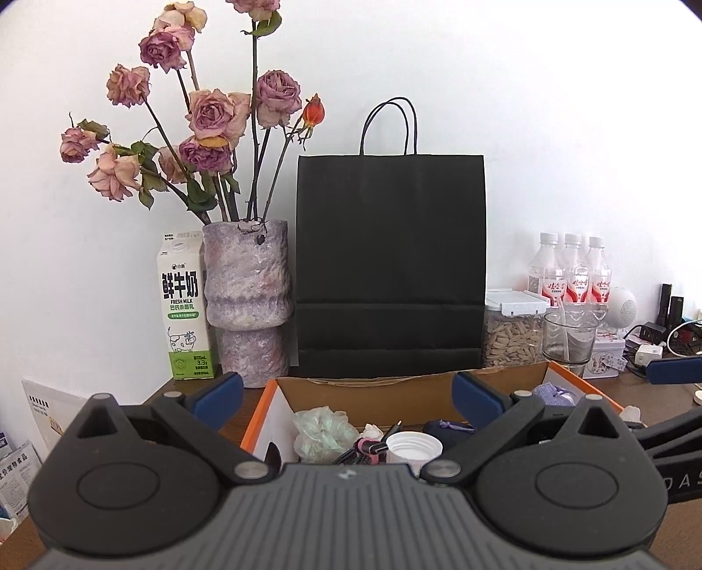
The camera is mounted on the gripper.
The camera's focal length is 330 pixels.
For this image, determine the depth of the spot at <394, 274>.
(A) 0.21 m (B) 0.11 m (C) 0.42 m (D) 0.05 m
(C)
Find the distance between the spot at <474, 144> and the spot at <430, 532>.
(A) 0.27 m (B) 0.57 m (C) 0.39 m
(B)
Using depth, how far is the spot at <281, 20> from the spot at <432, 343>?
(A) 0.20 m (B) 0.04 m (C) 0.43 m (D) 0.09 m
(C)
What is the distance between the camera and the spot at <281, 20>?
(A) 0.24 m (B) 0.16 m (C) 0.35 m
(A)
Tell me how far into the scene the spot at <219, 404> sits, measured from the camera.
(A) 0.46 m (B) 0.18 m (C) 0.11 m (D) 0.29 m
(C)
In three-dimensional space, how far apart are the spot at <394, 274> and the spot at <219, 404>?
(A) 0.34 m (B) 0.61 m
(A)
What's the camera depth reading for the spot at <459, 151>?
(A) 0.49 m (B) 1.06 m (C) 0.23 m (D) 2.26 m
(A)
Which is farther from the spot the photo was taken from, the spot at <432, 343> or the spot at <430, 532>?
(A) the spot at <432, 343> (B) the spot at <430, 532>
(A)
